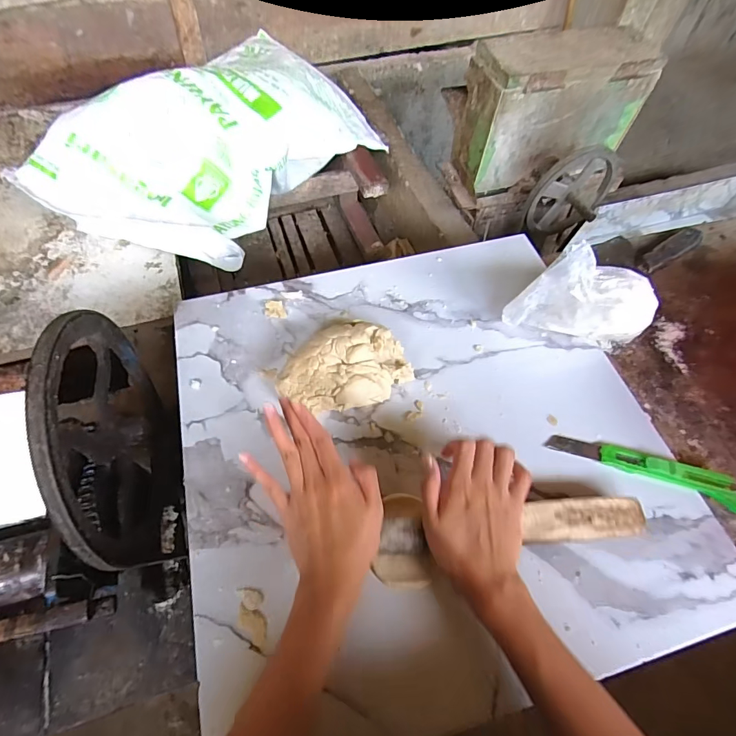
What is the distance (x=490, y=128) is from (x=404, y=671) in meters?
0.860

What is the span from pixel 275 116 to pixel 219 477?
734 mm

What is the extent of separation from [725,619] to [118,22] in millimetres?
1613

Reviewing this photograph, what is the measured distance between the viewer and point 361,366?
17.35 inches

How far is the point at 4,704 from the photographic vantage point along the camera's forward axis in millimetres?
501

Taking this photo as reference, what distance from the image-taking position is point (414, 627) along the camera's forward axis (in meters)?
0.368

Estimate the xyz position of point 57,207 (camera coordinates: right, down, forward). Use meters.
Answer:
(-0.588, -0.304, 0.804)

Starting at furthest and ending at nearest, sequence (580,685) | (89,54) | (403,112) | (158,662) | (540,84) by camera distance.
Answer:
(403,112), (89,54), (540,84), (158,662), (580,685)

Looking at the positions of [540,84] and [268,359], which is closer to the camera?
[268,359]

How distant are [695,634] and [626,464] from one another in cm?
14.8

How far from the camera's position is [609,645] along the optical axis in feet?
1.185

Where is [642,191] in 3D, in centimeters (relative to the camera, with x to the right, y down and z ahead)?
(108.6, -70.0, 168.0)

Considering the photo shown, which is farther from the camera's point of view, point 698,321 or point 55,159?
point 55,159

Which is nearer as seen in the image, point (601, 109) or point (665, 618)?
point (665, 618)

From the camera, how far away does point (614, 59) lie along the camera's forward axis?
77.0cm

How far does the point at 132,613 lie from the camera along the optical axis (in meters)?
0.553

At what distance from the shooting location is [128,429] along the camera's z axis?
0.443 m

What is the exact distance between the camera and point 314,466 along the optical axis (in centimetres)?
36.8

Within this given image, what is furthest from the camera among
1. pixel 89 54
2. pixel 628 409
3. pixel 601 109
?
pixel 89 54

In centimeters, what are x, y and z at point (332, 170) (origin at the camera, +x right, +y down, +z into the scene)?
(-8.8, -48.5, 104.0)

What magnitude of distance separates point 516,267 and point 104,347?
50.6 cm

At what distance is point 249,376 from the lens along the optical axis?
0.490 metres

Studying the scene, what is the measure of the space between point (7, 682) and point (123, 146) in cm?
85.2
